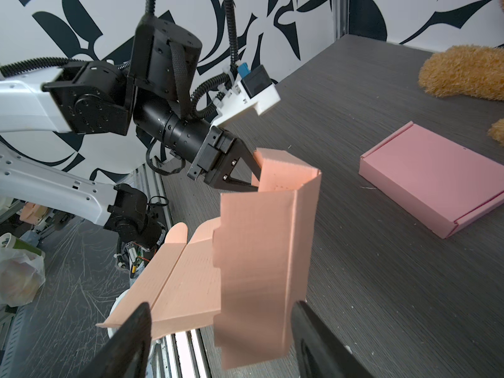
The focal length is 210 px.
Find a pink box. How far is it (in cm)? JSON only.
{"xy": [443, 181], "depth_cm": 29.4}
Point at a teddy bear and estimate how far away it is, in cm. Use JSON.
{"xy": [460, 64], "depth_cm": 33.9}
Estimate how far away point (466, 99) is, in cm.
38.6
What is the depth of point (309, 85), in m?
0.598
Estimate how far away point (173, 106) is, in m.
0.262
